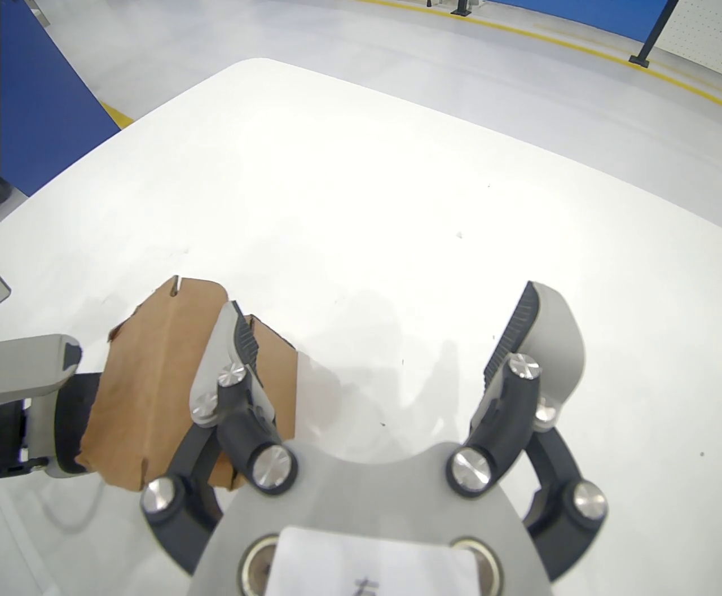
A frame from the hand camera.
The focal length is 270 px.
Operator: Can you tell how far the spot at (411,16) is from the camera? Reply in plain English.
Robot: Its depth is about 92.1 inches.
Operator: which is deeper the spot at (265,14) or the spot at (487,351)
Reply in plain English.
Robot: The spot at (265,14) is further away.
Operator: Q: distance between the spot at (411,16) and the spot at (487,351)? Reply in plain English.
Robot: Roughly 128.4 inches in a straight line.
